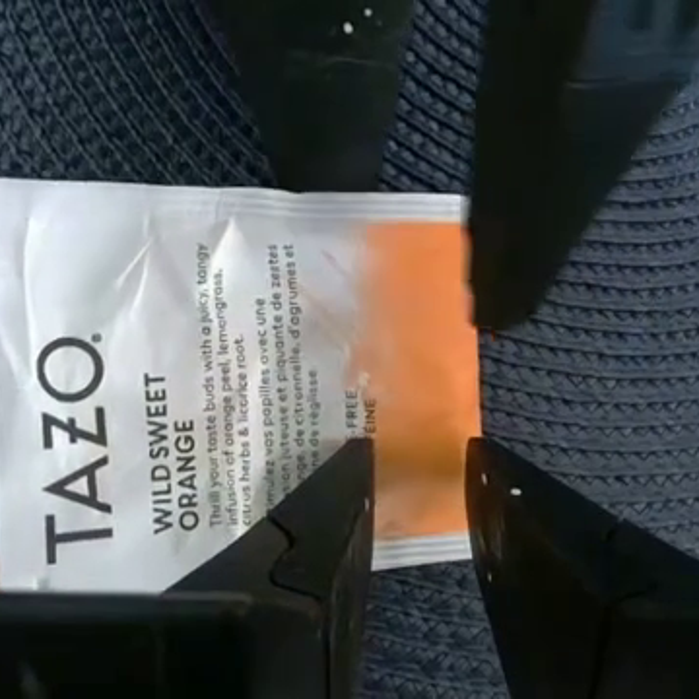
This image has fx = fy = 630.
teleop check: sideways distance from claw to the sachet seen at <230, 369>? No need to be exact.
Compared with the fingertips, the sachet seen at <230, 369> sits off to the side by 3 cm to the left.
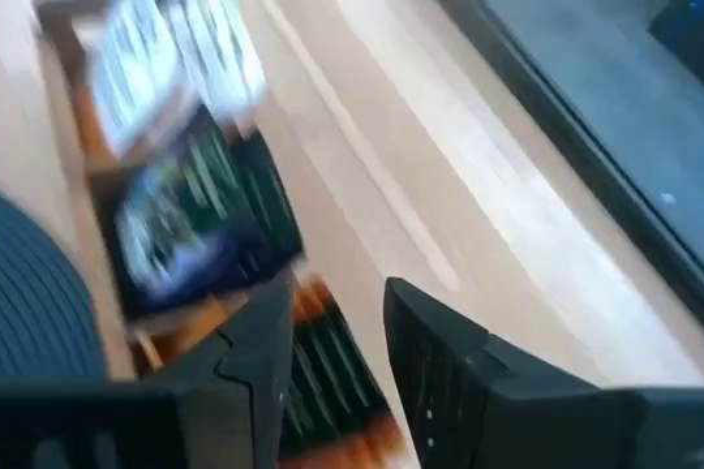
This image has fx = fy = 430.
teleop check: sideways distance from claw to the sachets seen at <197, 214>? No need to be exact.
Compared with the fingertips, the sachets seen at <197, 214> sits off to the side by 5 cm to the left.
